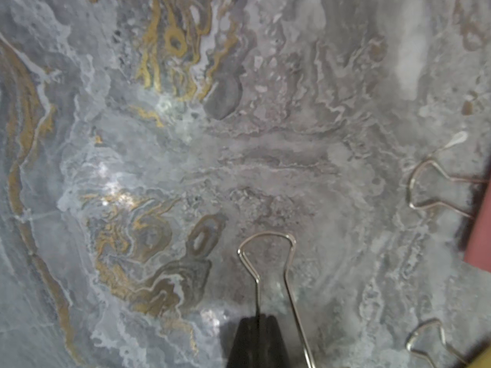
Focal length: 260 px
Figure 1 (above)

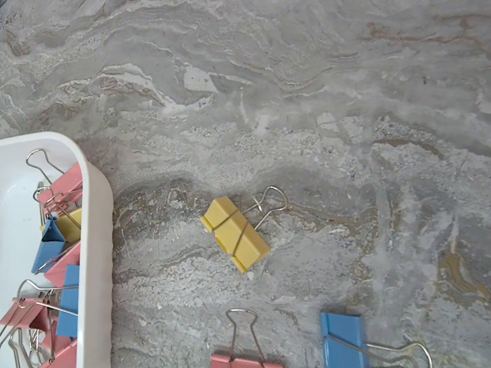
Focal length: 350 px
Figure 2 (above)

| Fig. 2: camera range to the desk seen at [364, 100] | 29.3 cm |
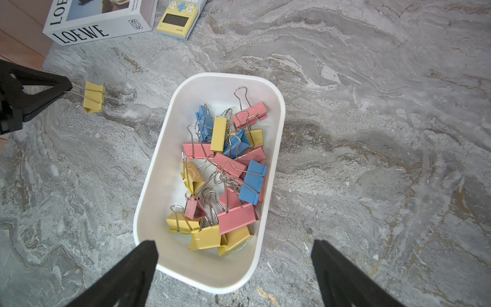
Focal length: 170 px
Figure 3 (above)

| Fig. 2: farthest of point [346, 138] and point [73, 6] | point [73, 6] |
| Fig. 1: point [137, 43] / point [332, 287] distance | 10.9 cm |
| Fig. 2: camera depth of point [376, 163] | 28.2 cm |
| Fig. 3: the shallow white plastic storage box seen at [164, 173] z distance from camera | 25.5 cm |
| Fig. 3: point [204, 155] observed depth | 28.3 cm |
